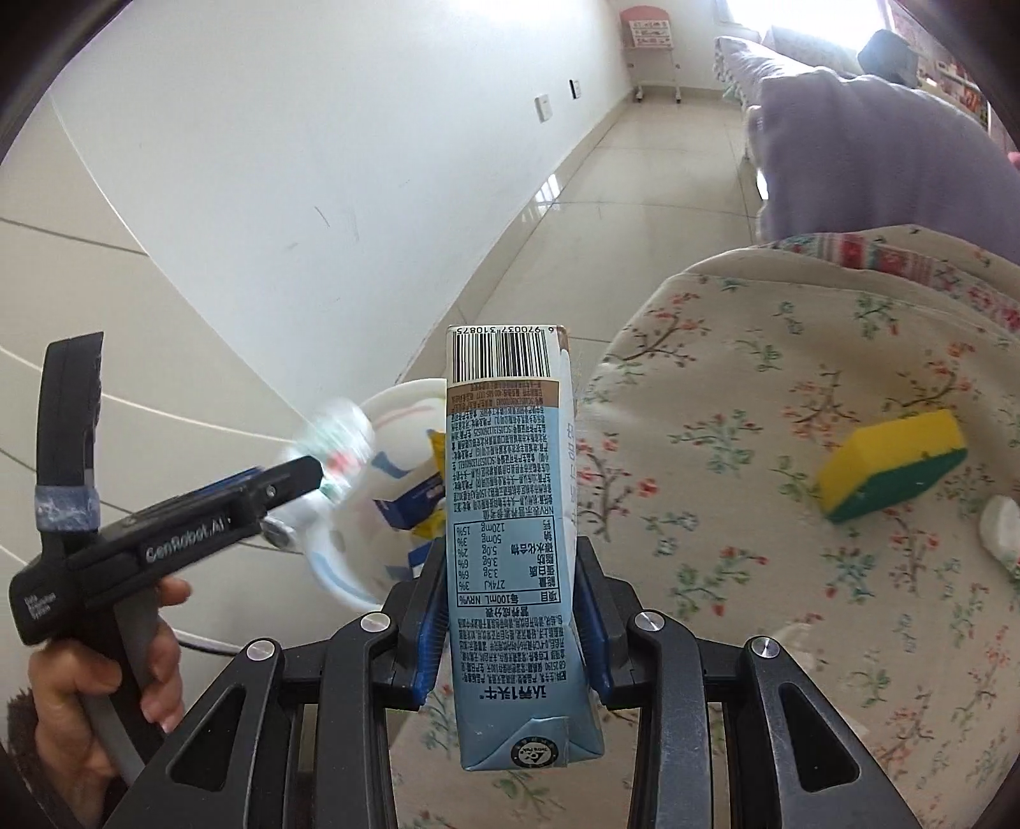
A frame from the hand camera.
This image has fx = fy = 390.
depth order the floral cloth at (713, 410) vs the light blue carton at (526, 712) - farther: The floral cloth.
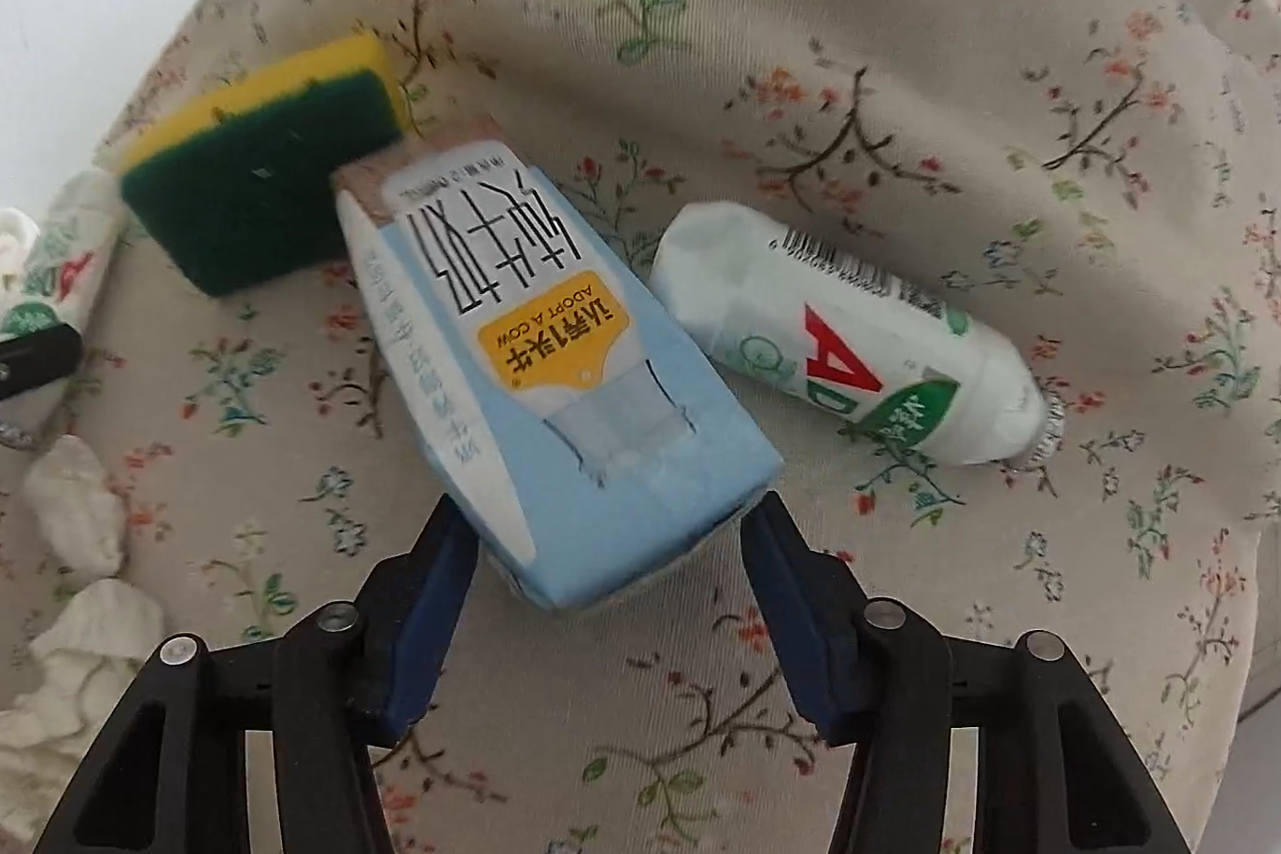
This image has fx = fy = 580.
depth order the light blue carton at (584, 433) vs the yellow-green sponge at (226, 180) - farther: The yellow-green sponge.
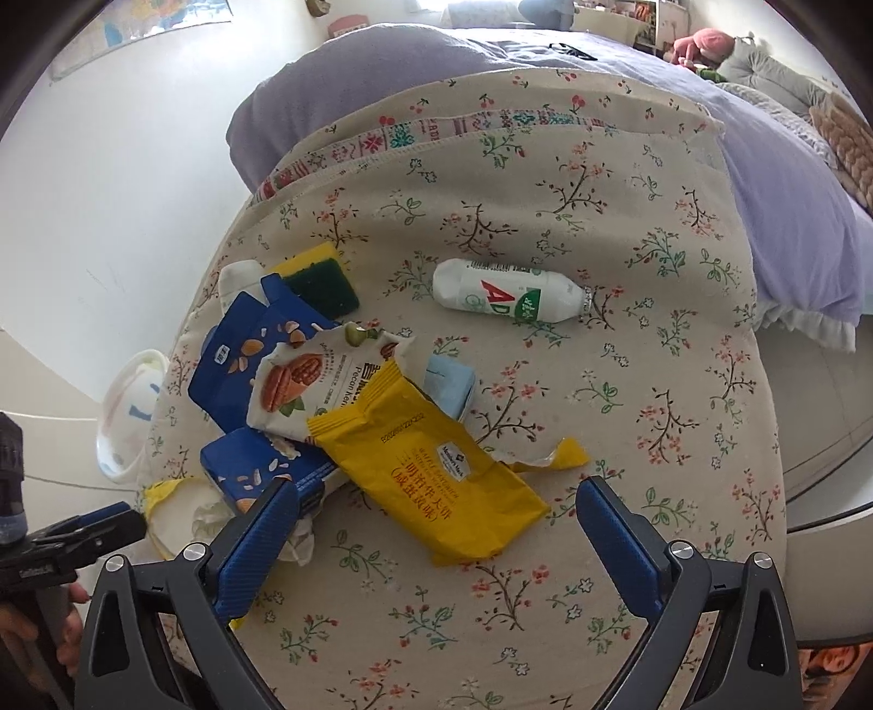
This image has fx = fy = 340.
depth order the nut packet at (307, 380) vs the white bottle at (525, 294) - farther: The white bottle.
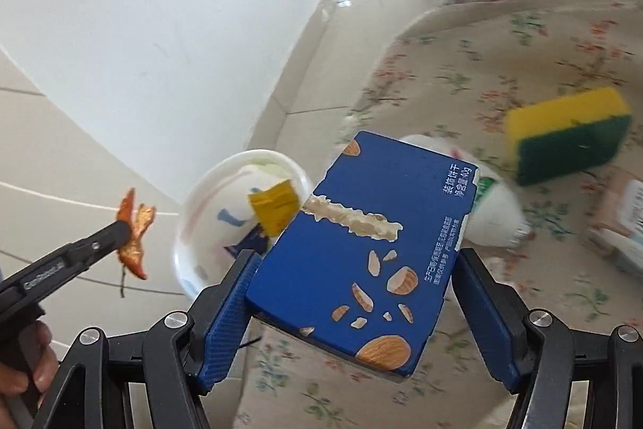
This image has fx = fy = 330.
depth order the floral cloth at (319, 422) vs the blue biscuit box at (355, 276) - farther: The floral cloth.
